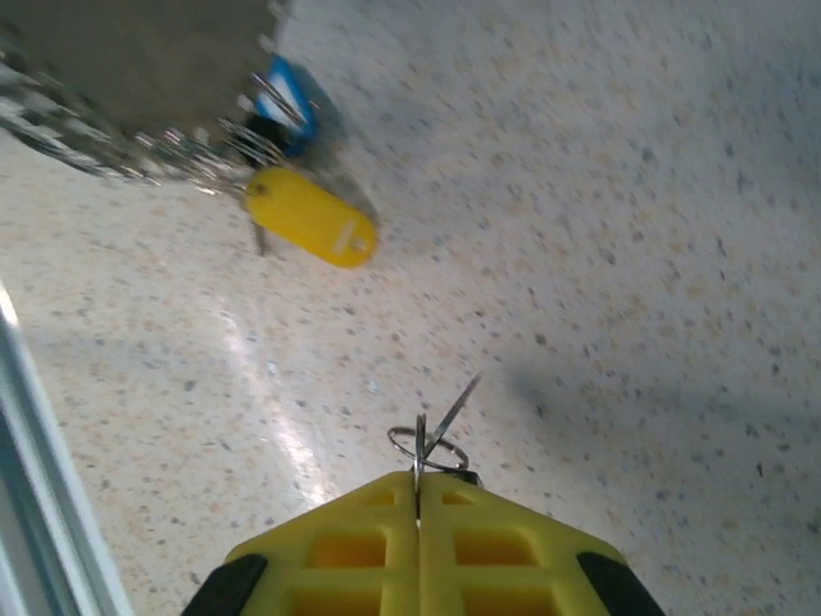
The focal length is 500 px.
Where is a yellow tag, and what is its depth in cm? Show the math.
Pixel: (286, 204)
Edge pixels: (251, 184), (372, 251)
Span in pixels = sqrt((372 - 251)^2 + (251 - 184)^2) = 138 px
True span ≈ 4.9 cm
Depth = focal length * true span / span in pixels = 500 * 4.9 / 138 = 17.8 cm
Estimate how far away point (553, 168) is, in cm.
18.0
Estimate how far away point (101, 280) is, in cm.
21.4
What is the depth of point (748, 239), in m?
0.16
